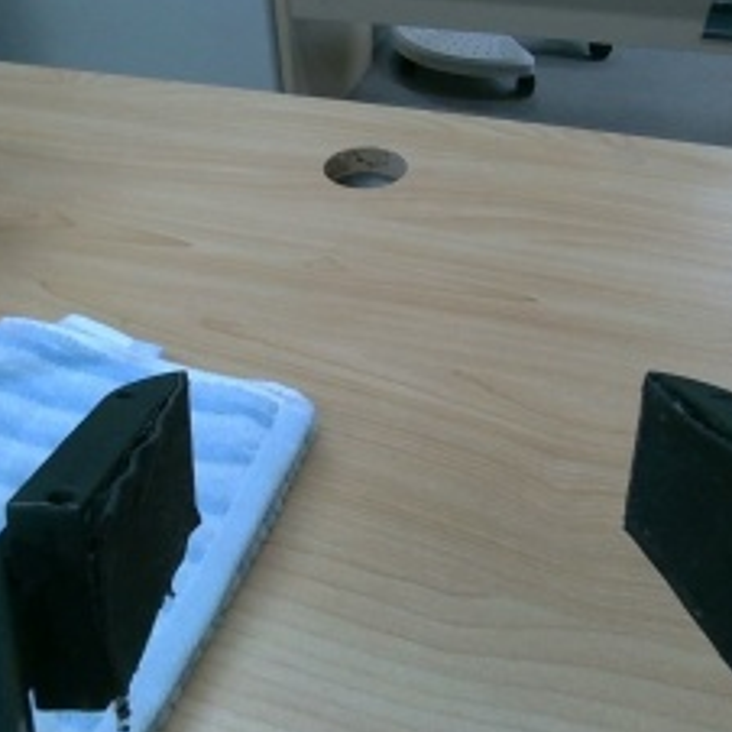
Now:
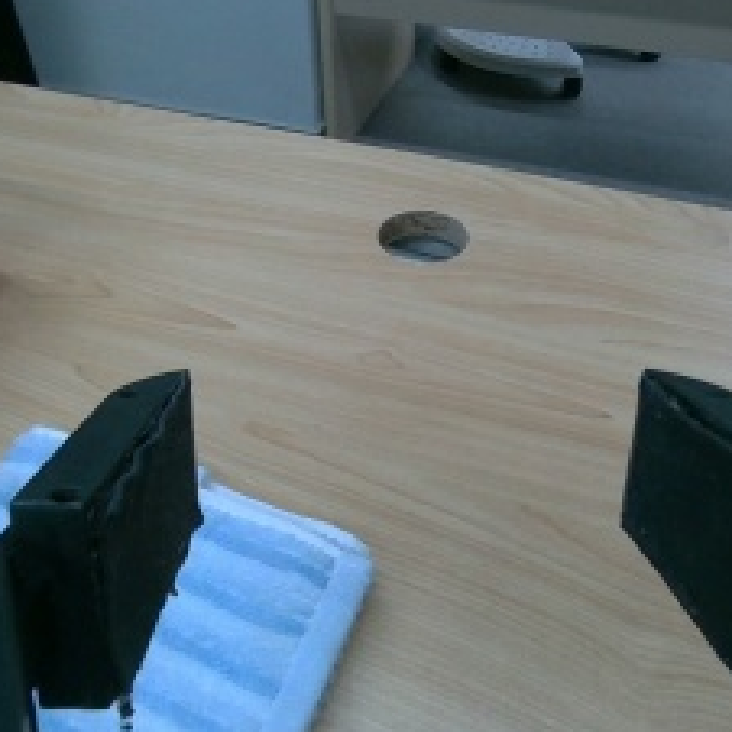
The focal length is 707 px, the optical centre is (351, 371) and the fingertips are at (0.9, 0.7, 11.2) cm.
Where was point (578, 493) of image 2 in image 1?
[506, 359]
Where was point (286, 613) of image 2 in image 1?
[235, 447]
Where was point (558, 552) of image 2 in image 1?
[486, 404]
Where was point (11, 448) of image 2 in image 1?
out of view
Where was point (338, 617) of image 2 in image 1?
[282, 450]
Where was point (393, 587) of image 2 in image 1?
[335, 438]
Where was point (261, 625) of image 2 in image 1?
[213, 461]
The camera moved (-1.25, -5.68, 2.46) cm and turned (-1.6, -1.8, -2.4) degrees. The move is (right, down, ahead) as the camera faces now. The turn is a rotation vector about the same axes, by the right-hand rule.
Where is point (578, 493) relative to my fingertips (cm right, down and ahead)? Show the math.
Same point in image 1: (506, 359)
Lens distortion: small
Without the rotation = (506, 359) rotated by (1.6, 1.8, 2.4) degrees = (530, 346)
Parallax in y = 346 - 493 = -147 px
Pixels from centre = 346 - 371 = -25 px
Depth = (focal length * move down - pixels from centre * move ahead) / parallax = (707 * (-5.68) - (-25) * 2.46) / (-147) = (-4015.76 - (-61.5)) / (-147) = -3954.26 / (-147) = 26.9 cm
Right of the camera = (x - centre x) * depth / focal length = (578 - 351) * 26.9 / 707 = 8.6 cm
Down from the camera = (y - centre y) * depth / focal length = (493 - 371) * 26.9 / 707 = 4.6 cm
Offset = (right, down, depth) - fingertips = (8.6, 4.6, 26.9) - (0.9, 0.7, 11.2) = (7.7, 3.9, 15.7) cm
Would the fingertips close on that exact spot? no
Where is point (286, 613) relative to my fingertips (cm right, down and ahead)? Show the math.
Same point in image 1: (235, 447)
Lens distortion: small
Without the rotation = (235, 447) rotated by (1.6, 1.8, 2.4) degrees = (255, 422)
Parallax in y = 422 - 613 = -191 px
Pixels from centre = 422 - 371 = 51 px
Depth = (focal length * move down - pixels from centre * move ahead) / parallax = (707 * (-5.68) - 51 * 2.46) / (-191) = (-4015.76 - 125.46) / (-191) = -4141.22 / (-191) = 21.7 cm
Right of the camera = (x - centre x) * depth / focal length = (286 - 351) * 21.7 / 707 = -2.0 cm
Down from the camera = (y - centre y) * depth / focal length = (613 - 371) * 21.7 / 707 = 7.4 cm
Offset = (right, down, depth) - fingertips = (-2.0, 7.4, 21.7) - (0.9, 0.7, 11.2) = (-2.9, 6.7, 10.5) cm
Would the fingertips close on that exact spot? no
